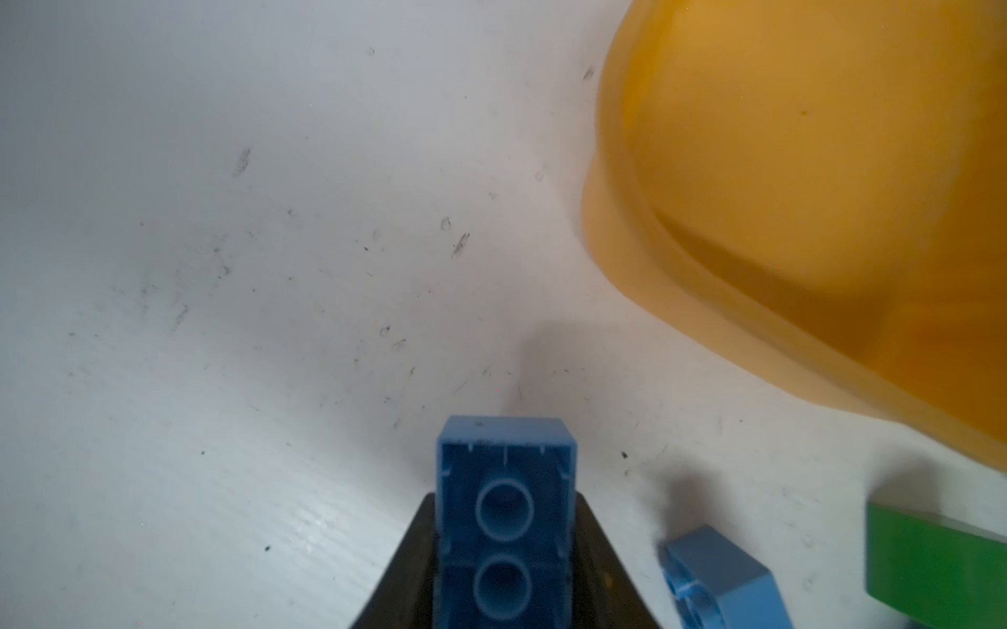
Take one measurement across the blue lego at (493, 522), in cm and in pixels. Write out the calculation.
Physical size ≈ 3.1 cm
Edge pixels: (436, 522), (573, 524)
Size in pixels = √((573 − 436)² + (524 − 522)²) = 137 px
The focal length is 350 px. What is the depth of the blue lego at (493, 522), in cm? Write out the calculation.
Depth = focal length × physical size / size in pixels = 350 × 3.1 / 137 = 7.9 cm
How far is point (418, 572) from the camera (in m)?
0.068
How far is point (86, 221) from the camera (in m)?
0.144
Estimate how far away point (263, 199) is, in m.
0.148
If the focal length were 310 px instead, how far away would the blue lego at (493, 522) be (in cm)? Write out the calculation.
Depth = focal length × physical size / size in pixels = 310 × 3.1 / 137 = 7.0 cm
